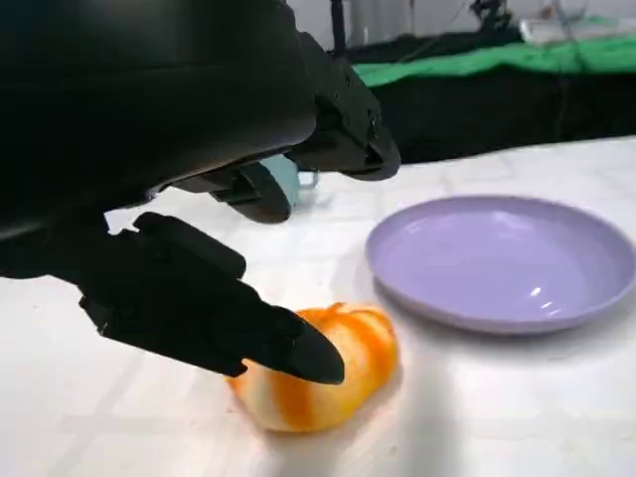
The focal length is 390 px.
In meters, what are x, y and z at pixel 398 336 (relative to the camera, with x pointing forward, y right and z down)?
(0.272, 0.052, 0.067)

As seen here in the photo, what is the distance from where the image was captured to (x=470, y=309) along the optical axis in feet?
0.922

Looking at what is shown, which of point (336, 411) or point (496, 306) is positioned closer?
point (336, 411)

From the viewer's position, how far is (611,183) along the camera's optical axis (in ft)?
1.383

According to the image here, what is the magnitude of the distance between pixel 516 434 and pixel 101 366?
0.276m

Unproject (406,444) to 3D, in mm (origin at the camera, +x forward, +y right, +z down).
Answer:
(202, 43, 107)

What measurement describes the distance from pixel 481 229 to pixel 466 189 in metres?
0.110

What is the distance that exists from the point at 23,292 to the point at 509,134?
0.722 metres

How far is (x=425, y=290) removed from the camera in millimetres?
305

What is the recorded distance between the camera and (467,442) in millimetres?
197

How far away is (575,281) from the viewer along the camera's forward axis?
0.934ft

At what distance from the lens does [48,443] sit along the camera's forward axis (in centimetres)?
23.4

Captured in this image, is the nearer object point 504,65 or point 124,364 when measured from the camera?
point 124,364

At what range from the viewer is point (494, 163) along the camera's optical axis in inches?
20.59

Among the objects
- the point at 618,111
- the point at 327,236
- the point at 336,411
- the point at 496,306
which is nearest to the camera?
the point at 336,411

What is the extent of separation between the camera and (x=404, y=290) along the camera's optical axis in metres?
0.308

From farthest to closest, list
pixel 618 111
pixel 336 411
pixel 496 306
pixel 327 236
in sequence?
pixel 618 111 → pixel 327 236 → pixel 496 306 → pixel 336 411

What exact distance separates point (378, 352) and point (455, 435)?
0.057 meters

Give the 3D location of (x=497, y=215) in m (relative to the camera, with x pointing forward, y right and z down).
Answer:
(0.386, 0.172, -0.025)

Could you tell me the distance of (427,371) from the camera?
24.1 cm

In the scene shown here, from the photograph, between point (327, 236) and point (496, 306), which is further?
point (327, 236)

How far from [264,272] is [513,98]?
21.76 inches

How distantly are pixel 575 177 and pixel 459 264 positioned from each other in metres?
0.233
